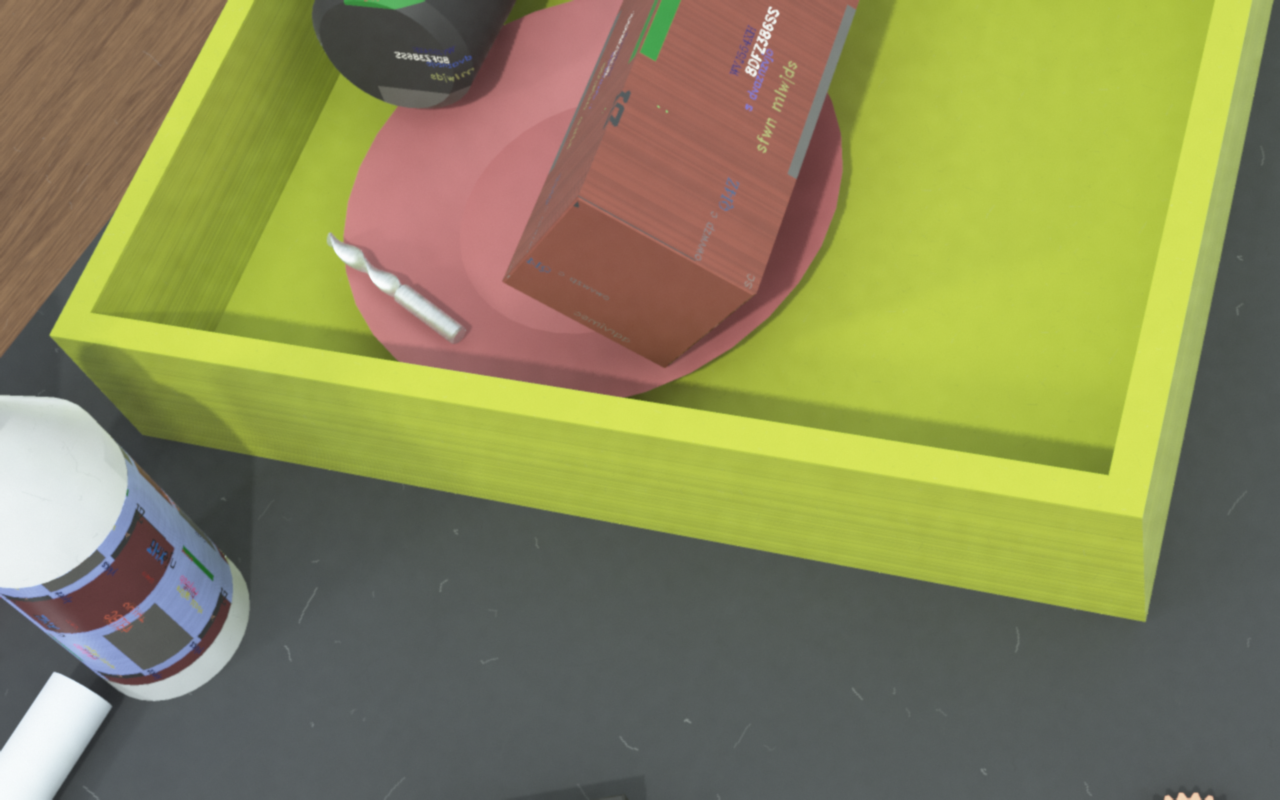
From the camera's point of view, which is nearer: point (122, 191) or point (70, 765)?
Point (70, 765)
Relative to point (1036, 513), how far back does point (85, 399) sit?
20.3 cm
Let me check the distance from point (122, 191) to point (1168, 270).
140.0 cm
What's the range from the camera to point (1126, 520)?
54.8 cm
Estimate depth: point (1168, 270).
58.5 cm
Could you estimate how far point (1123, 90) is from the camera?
71.5 cm
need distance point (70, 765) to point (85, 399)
16.9 cm
